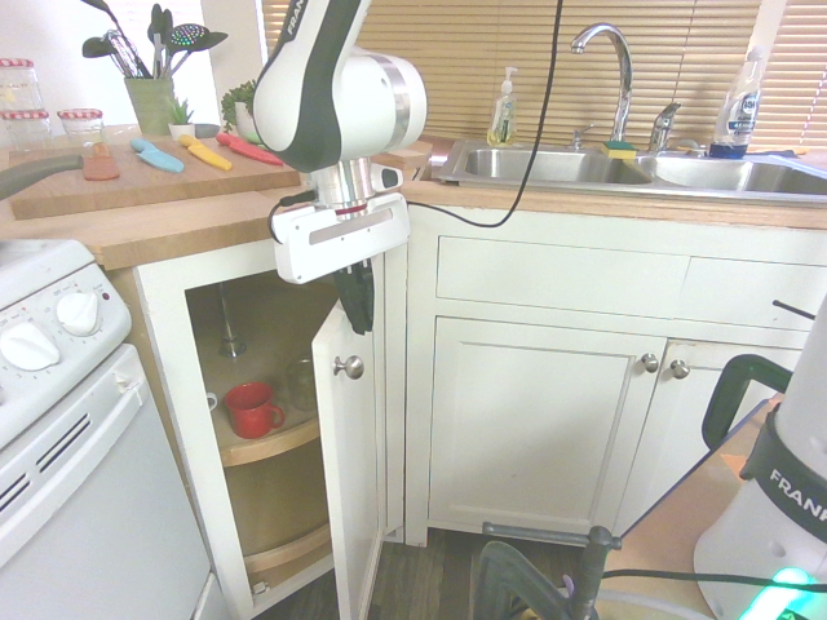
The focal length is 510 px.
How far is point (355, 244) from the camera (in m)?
0.623
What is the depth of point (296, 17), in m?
0.396
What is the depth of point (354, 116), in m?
0.449
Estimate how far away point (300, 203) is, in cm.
57.1
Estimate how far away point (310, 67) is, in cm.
40.2
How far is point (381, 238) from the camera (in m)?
0.653
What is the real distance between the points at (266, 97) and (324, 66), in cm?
6.6
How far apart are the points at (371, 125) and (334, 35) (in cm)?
9.4
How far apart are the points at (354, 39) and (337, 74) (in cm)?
3.0
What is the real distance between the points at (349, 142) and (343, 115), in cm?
2.7
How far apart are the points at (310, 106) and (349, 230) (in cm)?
20.8
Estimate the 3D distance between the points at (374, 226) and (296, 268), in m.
0.126
